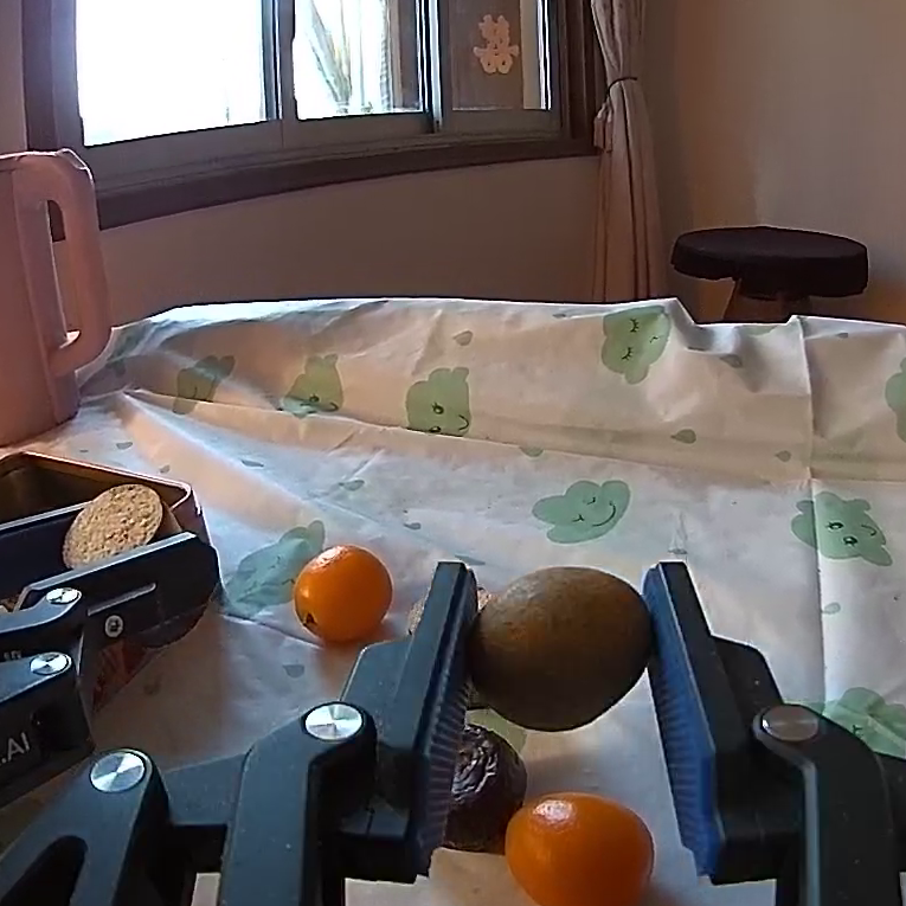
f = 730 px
I'm wondering whether the kiwi at column 560, row 644 is less wide than 10mm. Answer yes or no.
Answer: No.
hey which is further back, the dark wrinkled fruit at column 488, row 772 or the kiwi at column 560, row 644
Answer: The dark wrinkled fruit.
For the log: distance between the orange at column 580, row 853 and the dark wrinkled fruit at column 488, row 772 (mm)?
Answer: 38mm.
what is distance of the orange at column 580, row 853 to the camera
I need it in mm.
Answer: 146mm.
